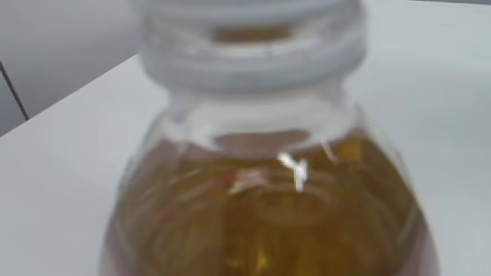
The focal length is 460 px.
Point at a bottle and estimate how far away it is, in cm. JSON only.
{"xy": [270, 262], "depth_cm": 29.2}
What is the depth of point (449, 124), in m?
0.392
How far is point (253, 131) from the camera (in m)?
0.406
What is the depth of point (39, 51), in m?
0.568
